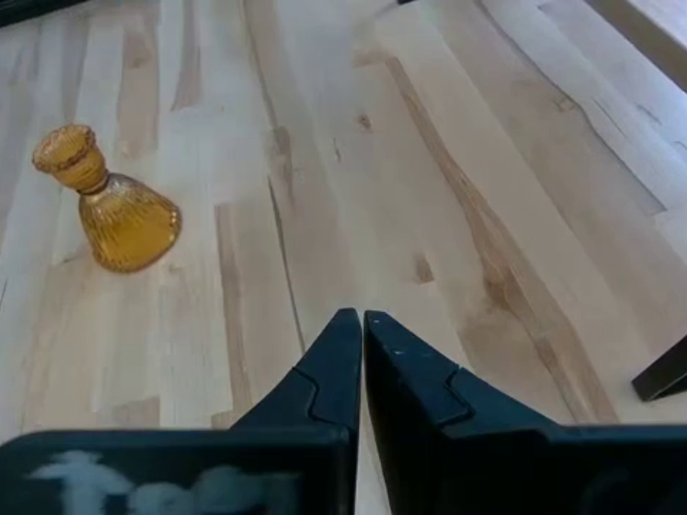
amber vase in view	yes
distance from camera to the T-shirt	not in view
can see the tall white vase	no
